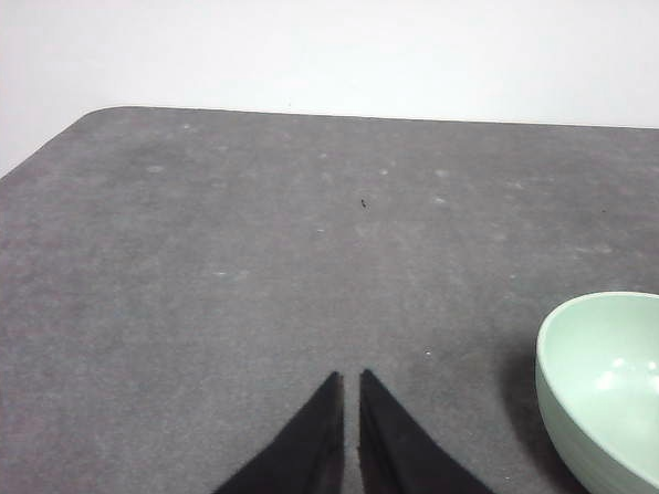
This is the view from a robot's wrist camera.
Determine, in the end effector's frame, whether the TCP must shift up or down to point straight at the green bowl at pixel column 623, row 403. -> down
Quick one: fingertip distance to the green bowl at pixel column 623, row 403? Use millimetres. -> 214 mm
